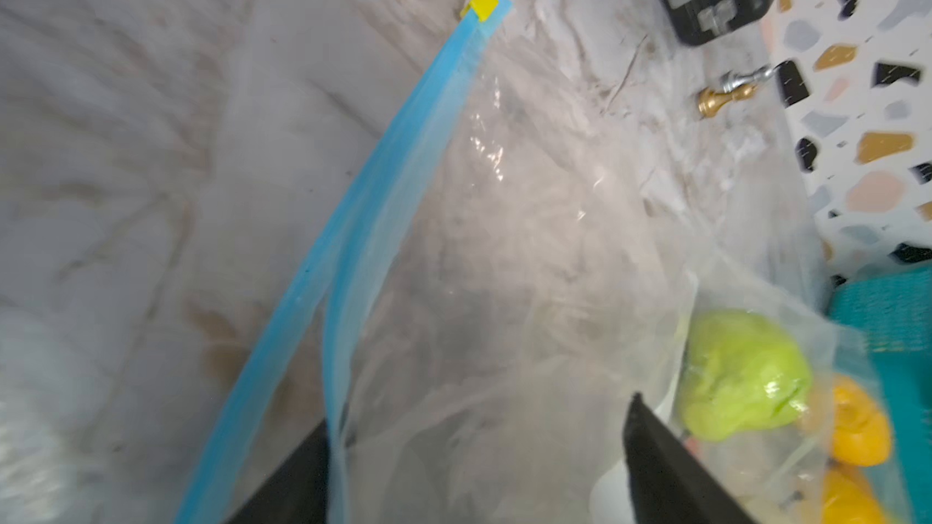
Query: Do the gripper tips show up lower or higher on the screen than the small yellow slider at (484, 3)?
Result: lower
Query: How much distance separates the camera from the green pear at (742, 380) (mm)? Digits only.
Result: 226
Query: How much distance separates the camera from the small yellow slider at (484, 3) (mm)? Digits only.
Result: 191
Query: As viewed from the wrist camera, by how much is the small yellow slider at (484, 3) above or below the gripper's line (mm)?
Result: up: 93
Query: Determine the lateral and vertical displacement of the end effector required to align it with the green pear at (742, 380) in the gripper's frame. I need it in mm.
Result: right: 153 / down: 99
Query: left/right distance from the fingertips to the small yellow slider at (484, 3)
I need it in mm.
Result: left: 5
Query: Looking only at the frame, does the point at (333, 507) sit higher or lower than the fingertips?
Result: lower
